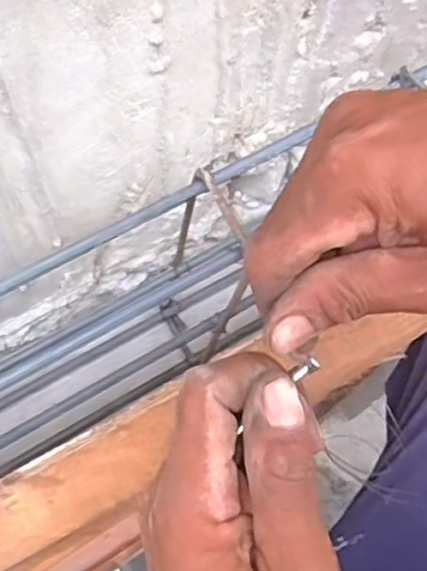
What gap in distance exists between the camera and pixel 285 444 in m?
0.234

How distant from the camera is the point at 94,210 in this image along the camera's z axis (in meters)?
0.514

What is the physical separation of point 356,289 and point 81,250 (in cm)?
21.7

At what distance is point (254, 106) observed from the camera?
526mm

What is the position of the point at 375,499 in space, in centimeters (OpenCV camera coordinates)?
(12.9, 16.8, 55.9)

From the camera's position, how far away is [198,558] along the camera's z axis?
22.4 centimetres

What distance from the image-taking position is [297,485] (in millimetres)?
232

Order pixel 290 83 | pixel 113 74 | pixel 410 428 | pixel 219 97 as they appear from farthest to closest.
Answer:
1. pixel 410 428
2. pixel 290 83
3. pixel 219 97
4. pixel 113 74

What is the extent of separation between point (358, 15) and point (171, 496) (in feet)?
1.346

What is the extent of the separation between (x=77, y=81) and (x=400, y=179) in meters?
0.243

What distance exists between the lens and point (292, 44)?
48.3 centimetres

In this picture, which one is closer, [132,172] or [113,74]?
[113,74]

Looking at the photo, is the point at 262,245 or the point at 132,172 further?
the point at 132,172

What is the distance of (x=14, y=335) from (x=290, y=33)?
1.186 feet

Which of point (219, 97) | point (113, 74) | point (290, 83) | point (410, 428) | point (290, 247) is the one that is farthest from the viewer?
point (410, 428)

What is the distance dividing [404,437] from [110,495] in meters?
0.352

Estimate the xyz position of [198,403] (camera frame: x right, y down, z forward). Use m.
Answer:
(-0.005, 0.040, 0.234)

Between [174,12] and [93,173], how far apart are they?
0.140m

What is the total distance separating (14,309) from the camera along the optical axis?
22.74 inches

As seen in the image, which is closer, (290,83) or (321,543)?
(321,543)

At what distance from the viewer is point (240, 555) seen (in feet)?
0.750

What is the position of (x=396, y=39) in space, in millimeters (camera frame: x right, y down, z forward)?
(163, -218, 560)

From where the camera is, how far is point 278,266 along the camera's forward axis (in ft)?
0.720
